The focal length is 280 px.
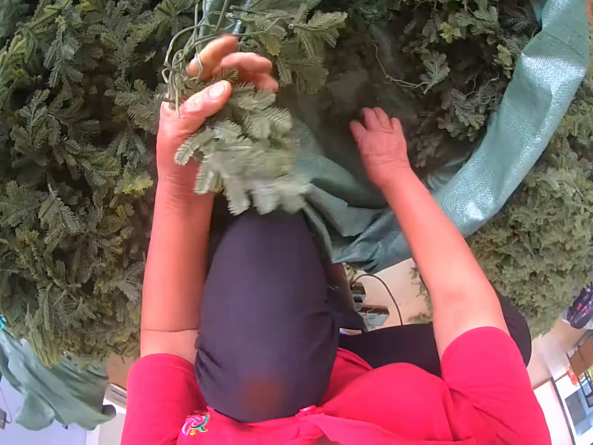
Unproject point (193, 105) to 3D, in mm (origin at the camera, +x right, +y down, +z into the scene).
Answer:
(-77, -87, 181)

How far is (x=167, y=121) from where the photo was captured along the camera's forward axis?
189 mm

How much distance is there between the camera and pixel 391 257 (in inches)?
18.79

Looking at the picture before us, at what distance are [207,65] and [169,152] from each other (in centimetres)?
7.5

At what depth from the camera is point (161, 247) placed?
0.829 ft

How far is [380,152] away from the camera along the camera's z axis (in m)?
0.406

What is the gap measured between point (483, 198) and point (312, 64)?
31.8 cm

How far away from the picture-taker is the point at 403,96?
1.511 feet

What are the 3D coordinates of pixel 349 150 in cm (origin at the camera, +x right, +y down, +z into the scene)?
(9.8, -13.9, 50.7)

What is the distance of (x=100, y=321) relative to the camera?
34.4 cm

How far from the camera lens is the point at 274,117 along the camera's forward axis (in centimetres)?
19.3

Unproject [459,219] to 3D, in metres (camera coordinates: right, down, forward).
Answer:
(0.260, -0.010, 0.384)

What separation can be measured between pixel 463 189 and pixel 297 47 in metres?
0.335

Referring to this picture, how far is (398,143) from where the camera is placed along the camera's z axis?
1.335 ft

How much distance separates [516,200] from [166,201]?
2.048ft

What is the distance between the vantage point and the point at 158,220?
9.92 inches
